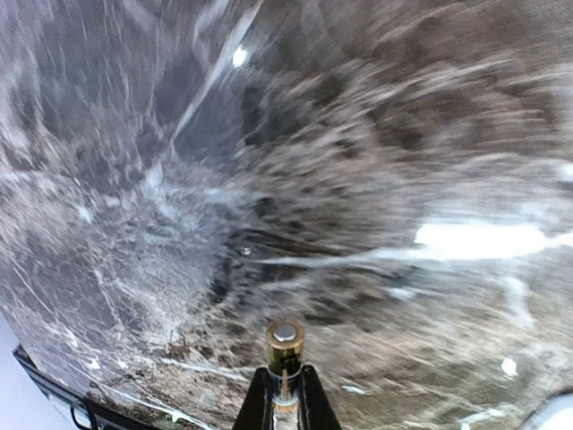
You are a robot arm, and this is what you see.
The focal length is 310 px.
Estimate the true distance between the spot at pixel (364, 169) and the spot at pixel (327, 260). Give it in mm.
31 mm
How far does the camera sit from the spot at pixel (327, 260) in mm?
96 mm
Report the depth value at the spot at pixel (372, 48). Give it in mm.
68 mm
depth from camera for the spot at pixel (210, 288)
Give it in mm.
112 mm
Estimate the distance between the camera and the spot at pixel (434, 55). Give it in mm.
65 mm
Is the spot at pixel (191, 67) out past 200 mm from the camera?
no
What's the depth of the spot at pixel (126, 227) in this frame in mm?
108 mm
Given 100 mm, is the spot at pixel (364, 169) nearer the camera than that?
yes
